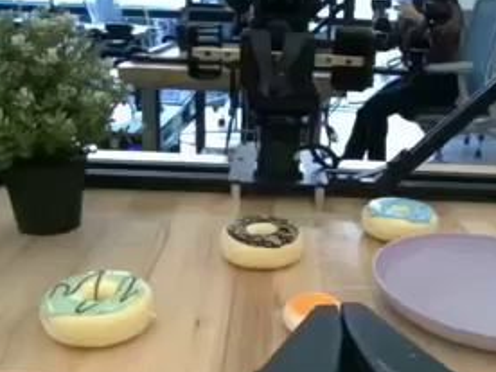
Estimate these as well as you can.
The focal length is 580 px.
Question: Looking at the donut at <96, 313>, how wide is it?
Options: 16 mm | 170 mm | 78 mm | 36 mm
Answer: 78 mm

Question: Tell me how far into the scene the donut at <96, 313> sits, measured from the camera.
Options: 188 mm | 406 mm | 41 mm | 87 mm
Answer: 406 mm

